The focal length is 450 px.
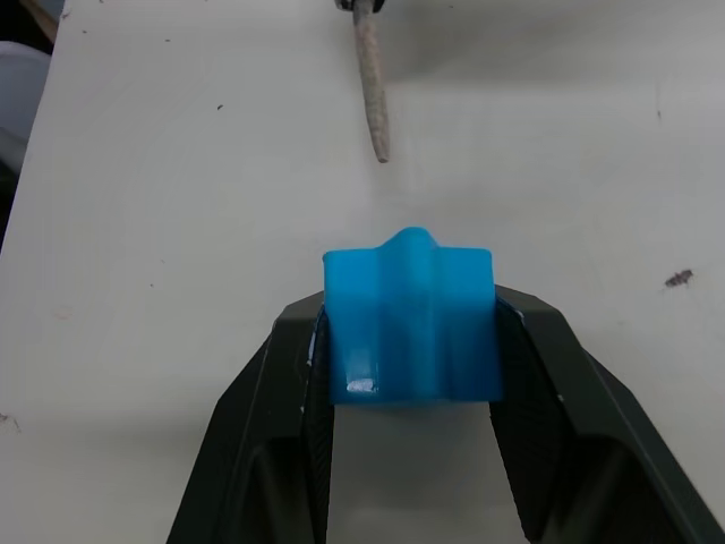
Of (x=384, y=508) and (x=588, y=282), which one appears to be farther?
(x=588, y=282)

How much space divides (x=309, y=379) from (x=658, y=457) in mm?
49

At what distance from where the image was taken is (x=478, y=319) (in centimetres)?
8.1

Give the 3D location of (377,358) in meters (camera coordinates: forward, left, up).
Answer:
(0.077, -0.003, -0.016)

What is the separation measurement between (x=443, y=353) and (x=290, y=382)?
1.07 inches

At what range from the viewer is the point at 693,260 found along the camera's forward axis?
0.110 m

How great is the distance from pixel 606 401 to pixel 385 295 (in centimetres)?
3.8

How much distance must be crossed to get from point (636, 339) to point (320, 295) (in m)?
0.075

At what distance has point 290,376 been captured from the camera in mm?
66

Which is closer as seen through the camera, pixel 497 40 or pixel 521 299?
pixel 521 299

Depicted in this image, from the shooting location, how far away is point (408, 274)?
0.078 metres

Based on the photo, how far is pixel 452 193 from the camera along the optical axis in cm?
11.5

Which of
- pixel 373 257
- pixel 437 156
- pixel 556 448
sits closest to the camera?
pixel 556 448

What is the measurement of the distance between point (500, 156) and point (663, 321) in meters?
0.057

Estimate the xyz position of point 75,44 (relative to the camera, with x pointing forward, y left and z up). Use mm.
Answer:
(142, 93, 72)

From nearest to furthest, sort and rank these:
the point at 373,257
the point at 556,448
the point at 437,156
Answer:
the point at 556,448 → the point at 373,257 → the point at 437,156

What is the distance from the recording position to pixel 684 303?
0.349 feet

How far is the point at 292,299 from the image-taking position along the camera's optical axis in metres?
0.108

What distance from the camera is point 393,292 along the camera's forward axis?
79mm

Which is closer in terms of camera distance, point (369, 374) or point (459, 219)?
point (369, 374)

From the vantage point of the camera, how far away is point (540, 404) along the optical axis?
0.064 m

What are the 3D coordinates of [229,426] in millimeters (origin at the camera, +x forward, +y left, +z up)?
(62, 19, -22)

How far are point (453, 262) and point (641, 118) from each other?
3.25 inches
